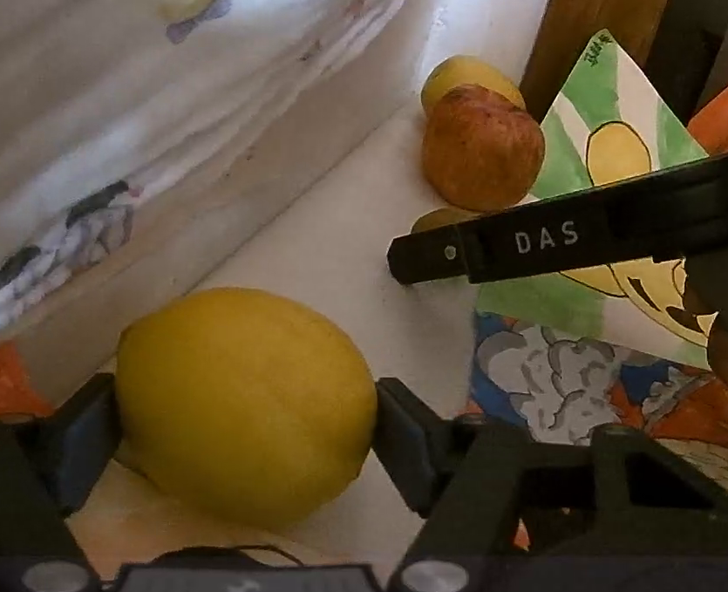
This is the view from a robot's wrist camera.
Operator: Is pixel (305,280) further back in the scene than pixel (257,51)? Answer yes or no.
Robot: Yes.
Operator: Find the distance between pixel (397,111) and pixel (278,445). Use a full sentence.
Robot: Pixel (278,445) lies at a distance from pixel (397,111) of about 26.7 cm.
Operator: Calculate the distance from pixel (305,280) to pixel (189,471). Use a full sentence.
Robot: Measured point to point, pixel (305,280) and pixel (189,471) are 11.9 cm apart.
Operator: At what distance from the camera does pixel (146,169) appear? Use a full sentence.
Robot: The camera is separated from pixel (146,169) by 10.8 cm.
Operator: Is it more than 60 cm from the camera to pixel (630,155)? Answer yes or no.
Robot: No.
